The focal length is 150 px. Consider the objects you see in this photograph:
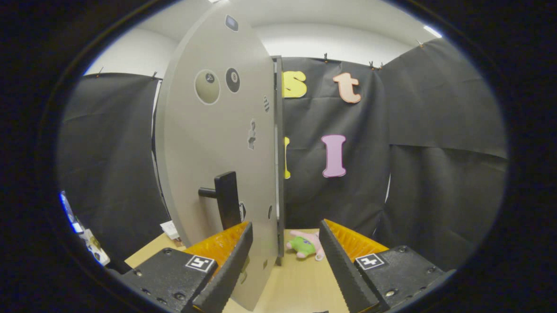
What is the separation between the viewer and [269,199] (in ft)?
1.352

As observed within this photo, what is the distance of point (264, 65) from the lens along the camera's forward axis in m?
0.347

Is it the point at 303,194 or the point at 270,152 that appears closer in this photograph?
the point at 270,152

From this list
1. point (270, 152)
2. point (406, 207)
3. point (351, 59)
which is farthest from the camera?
point (351, 59)

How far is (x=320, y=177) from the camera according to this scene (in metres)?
0.986

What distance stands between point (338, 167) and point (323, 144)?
20.1 cm

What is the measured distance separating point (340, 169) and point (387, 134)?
1.566 ft

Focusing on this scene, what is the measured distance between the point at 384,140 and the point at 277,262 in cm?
109.8

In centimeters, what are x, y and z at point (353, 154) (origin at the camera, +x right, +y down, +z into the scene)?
(50.1, -2.4, 95.9)

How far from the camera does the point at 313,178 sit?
991 millimetres

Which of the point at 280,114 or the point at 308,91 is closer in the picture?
the point at 280,114

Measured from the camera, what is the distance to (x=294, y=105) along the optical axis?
966mm

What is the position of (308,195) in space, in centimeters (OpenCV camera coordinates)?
(20.3, 30.5, 100.7)

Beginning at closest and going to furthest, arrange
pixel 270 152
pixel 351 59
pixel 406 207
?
pixel 270 152
pixel 406 207
pixel 351 59

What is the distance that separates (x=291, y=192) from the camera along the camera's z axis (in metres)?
1.008

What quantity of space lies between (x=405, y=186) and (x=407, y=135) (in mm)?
373

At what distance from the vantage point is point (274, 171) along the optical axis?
455 millimetres

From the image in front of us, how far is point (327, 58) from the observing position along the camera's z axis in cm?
93.4

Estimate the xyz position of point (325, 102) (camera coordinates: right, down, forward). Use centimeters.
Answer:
(31.1, -41.6, 94.7)

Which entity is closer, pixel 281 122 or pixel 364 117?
pixel 281 122

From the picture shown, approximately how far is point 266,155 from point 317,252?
23.62 inches

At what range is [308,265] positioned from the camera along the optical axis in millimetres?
518

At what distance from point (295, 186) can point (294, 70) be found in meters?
0.939
